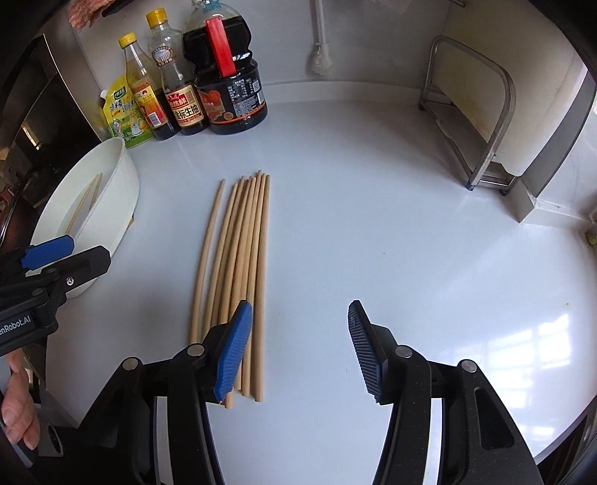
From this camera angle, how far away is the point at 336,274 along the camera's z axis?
7.93 inches

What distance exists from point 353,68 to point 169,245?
0.395 metres

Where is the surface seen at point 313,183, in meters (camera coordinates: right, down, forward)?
(0.015, -0.080, 0.252)

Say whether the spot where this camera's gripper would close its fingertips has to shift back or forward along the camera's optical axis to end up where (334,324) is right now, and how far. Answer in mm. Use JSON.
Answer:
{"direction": "forward", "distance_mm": 52}

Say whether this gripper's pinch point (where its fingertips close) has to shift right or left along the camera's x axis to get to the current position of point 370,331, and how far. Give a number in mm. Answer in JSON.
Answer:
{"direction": "right", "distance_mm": 29}

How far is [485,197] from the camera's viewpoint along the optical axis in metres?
0.224

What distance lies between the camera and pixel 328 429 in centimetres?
14.2

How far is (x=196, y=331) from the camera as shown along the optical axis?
18.7 centimetres

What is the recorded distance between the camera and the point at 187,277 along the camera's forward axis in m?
0.213

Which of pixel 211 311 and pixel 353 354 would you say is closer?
pixel 353 354

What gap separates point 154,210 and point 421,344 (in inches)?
13.64

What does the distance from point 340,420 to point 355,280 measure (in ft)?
0.399

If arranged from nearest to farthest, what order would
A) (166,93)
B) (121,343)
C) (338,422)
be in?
(338,422), (121,343), (166,93)

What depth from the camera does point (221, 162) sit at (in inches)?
11.42

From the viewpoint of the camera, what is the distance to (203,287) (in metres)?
0.207

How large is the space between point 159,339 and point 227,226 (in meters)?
0.138

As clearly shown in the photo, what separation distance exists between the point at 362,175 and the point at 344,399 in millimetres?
232

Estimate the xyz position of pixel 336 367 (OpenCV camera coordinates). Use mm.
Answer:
(29, 90, 166)

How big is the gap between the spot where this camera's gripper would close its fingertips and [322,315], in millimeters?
61

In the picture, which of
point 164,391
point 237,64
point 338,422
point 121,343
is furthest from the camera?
point 237,64

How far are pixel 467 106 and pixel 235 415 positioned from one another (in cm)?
43.2

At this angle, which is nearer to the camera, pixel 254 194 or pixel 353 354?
pixel 353 354

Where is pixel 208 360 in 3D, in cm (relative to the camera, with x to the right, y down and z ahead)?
(-3.4, 4.0, 7.5)

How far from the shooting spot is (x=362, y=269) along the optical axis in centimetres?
20.1

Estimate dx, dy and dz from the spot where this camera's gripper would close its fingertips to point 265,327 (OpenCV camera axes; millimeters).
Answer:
(-30, 25, 57)

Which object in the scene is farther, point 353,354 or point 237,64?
point 237,64

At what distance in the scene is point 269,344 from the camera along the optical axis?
0.587 feet
